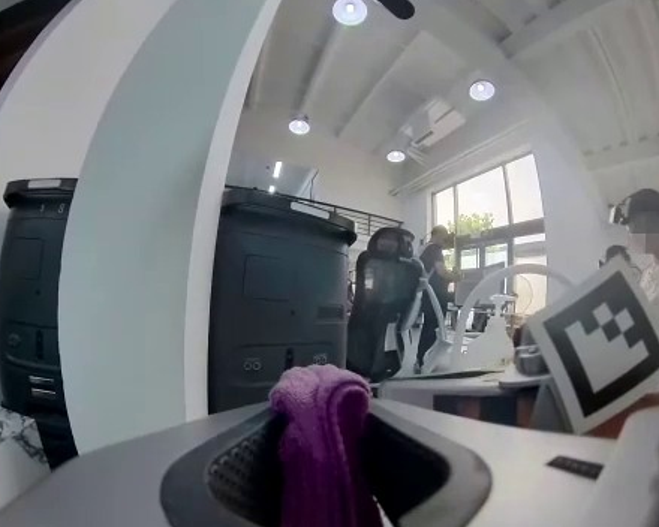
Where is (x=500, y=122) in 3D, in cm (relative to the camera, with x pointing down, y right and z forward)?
(-299.4, 352.2, 372.8)

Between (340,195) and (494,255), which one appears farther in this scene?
(340,195)

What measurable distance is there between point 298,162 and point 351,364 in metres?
5.73

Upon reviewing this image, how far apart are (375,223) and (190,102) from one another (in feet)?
21.31

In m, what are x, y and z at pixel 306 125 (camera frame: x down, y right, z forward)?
(-3.432, -0.535, 5.192)

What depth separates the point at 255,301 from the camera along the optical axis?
0.59m

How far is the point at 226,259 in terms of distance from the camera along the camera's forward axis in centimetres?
56.6

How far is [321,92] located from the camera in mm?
4727

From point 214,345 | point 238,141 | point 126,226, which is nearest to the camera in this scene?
point 126,226

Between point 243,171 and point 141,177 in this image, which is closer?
point 141,177

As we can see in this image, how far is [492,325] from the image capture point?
0.37 meters

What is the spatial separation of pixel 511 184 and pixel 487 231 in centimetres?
118.5

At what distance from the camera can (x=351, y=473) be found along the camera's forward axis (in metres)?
0.07

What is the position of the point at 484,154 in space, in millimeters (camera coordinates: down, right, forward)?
(-2572, 3564, 4513)

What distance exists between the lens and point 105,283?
0.23 metres

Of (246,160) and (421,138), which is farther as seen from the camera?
(246,160)

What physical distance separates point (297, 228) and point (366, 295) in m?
0.59

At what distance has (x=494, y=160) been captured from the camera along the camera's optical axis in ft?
14.31

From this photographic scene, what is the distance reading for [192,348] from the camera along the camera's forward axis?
30.3cm

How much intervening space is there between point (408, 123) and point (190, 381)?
245.10 inches

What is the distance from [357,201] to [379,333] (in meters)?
5.63

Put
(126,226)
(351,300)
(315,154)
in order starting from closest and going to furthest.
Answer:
(126,226)
(351,300)
(315,154)

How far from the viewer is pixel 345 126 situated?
5.63 m
